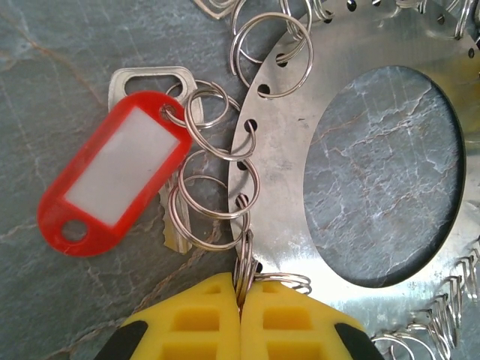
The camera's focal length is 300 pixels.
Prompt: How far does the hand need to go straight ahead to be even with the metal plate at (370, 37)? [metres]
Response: 0.051 m

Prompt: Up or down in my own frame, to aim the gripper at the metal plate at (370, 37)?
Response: up

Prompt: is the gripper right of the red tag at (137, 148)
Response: yes

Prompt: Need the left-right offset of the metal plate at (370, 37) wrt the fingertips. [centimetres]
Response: 4.8 cm right

